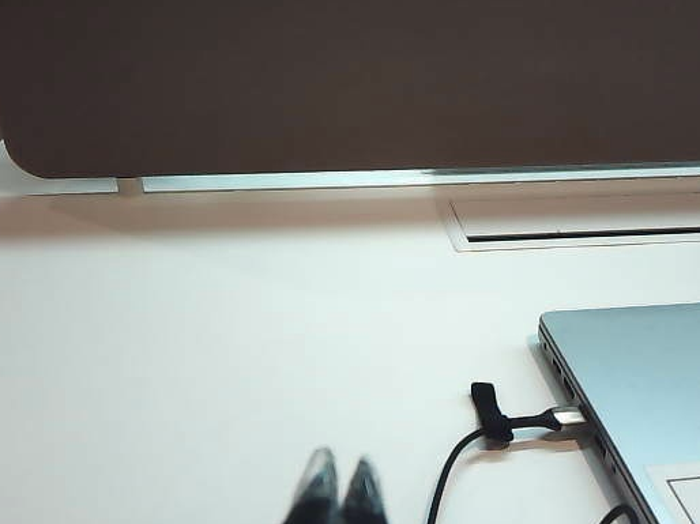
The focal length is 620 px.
<question>What's the distance from the claw tips to the laptop at 693,384?</question>
<answer>approx 11.8 inches</answer>
